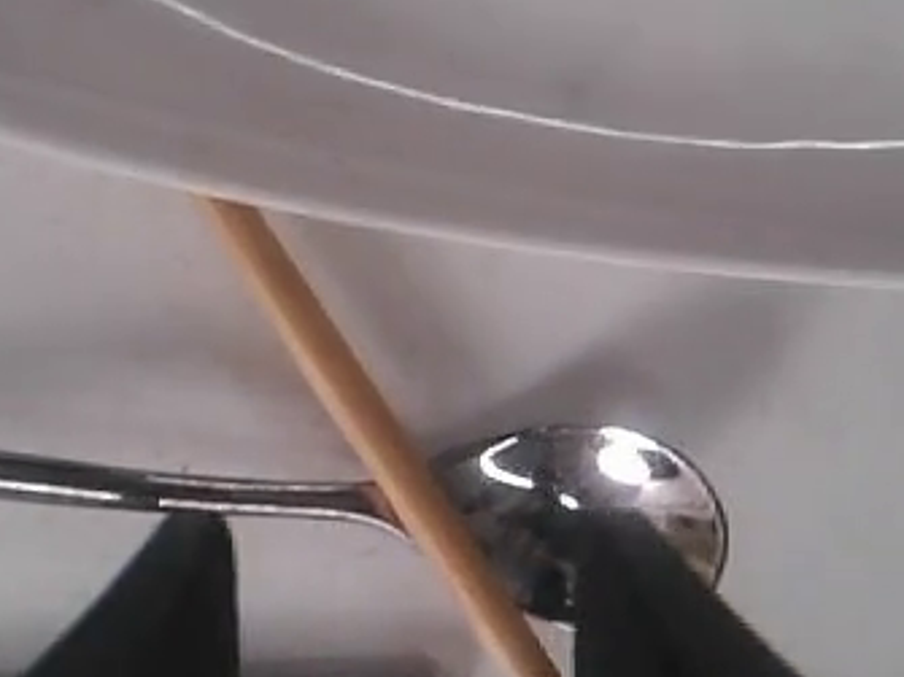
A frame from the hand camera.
Prompt: How much further along its pointing direction must the tool tip go to reach the level of the wooden chopstick?
Options: 11.4 cm | 35.3 cm | 6.5 cm | 20.1 cm
Response: 6.5 cm

Prompt: What left-right shift would put the TCP in line with the wooden chopstick?
Response: Left 0.9 cm

